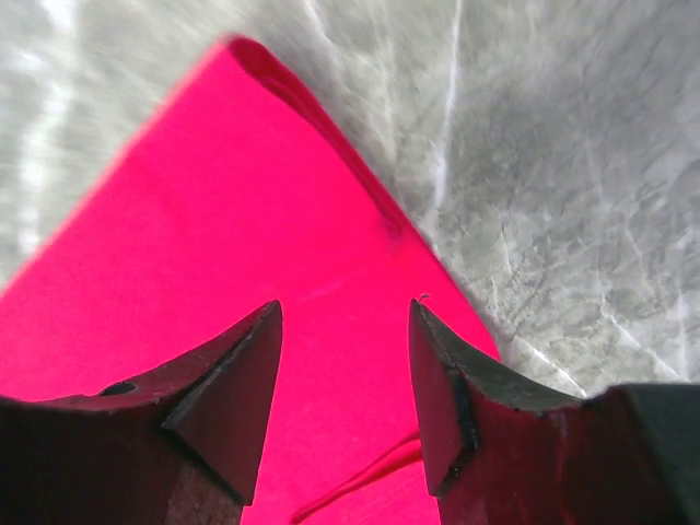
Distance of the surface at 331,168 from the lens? Somewhere near 18.4 centimeters.
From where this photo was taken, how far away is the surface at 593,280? Somewhere near 18.1 centimeters.
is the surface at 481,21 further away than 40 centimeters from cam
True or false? false
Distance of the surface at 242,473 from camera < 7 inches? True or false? true
